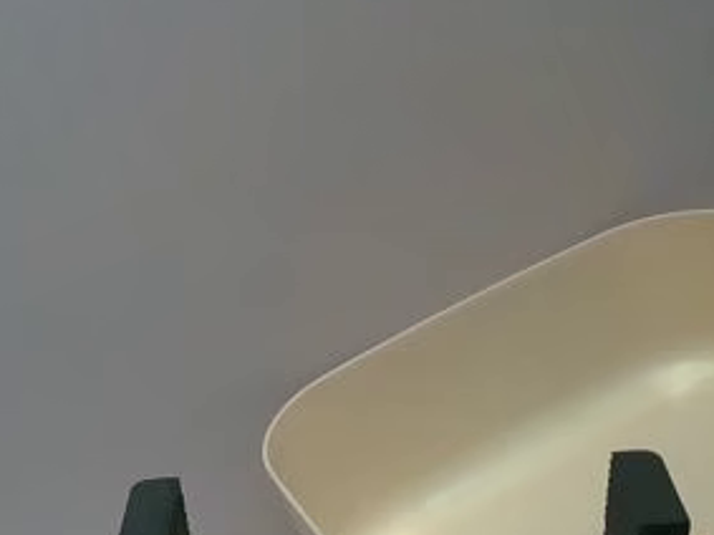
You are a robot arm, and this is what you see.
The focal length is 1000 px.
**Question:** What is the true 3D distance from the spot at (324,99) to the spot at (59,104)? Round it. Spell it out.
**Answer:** ten centimetres

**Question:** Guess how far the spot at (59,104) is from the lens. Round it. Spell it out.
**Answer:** thirty-five centimetres

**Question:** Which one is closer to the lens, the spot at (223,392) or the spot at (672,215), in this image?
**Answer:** the spot at (223,392)

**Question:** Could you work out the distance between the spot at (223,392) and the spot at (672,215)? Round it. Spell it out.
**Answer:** twenty-two centimetres

